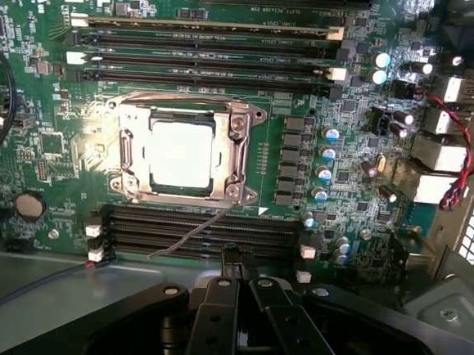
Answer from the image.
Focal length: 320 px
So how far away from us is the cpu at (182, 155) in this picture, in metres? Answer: 0.210 m.
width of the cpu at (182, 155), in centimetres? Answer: 4.3 cm.
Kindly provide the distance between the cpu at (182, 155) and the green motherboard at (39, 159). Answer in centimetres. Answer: 10.6 cm.
